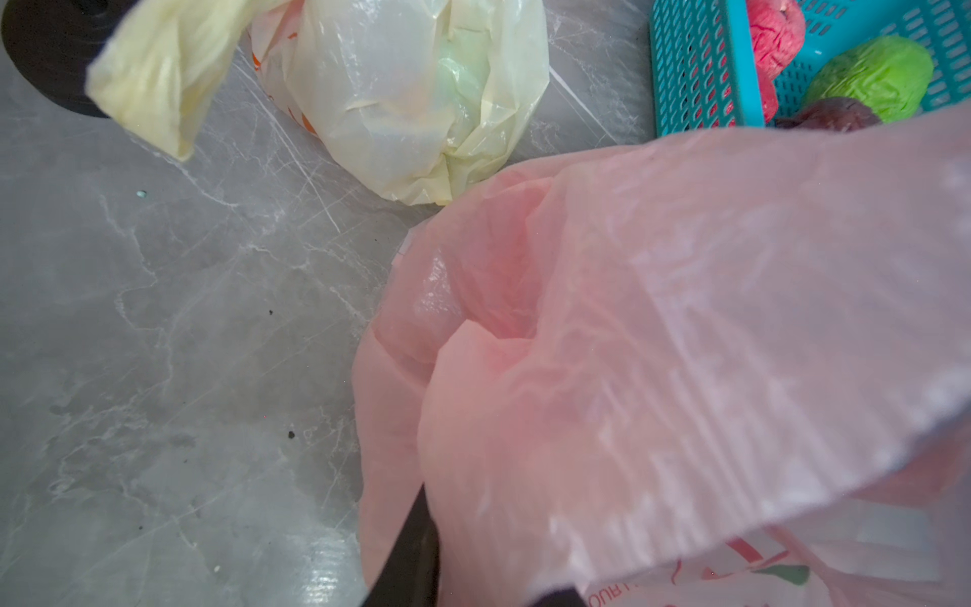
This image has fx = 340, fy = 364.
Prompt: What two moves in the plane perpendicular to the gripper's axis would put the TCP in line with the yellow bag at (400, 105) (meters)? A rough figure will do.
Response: 0.04 m left, 0.09 m up

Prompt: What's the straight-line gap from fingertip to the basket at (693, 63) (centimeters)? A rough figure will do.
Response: About 30 cm

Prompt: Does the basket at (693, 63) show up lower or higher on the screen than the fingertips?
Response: Higher

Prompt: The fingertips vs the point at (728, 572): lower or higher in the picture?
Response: Higher

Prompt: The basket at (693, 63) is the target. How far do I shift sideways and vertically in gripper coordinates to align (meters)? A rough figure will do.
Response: 0.16 m right, 0.12 m up

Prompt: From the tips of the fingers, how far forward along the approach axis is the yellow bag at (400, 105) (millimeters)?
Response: About 128 mm

